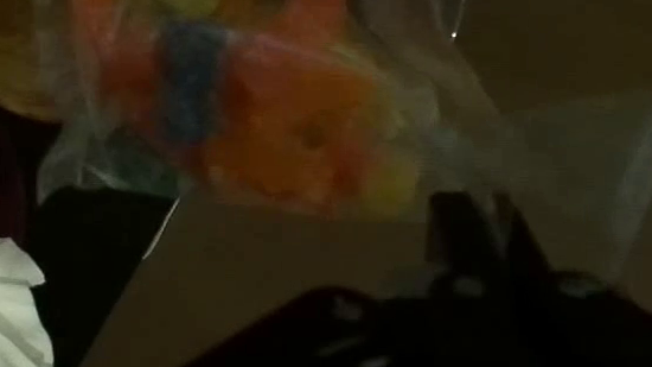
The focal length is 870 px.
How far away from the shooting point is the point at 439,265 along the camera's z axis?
0.470 ft

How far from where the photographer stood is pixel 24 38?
32.6 centimetres

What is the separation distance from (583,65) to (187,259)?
0.288 meters

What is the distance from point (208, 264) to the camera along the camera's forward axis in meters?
0.582

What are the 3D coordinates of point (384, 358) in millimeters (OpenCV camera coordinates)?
(8, 24, 122)

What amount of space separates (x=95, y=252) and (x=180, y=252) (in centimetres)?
6.5

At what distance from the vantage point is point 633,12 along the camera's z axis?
556 mm

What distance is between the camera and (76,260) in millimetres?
534

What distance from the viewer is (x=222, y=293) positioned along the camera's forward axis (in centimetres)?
57.0

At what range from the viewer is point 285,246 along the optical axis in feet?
1.868

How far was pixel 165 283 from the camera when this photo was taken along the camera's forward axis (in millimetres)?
586

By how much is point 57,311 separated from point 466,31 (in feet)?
1.061

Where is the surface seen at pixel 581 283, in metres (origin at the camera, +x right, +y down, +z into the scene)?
(0.038, 0.015, 0.131)

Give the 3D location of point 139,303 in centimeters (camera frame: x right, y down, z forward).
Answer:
(-12.6, 8.0, 58.4)

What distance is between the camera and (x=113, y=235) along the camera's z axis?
55.8 cm
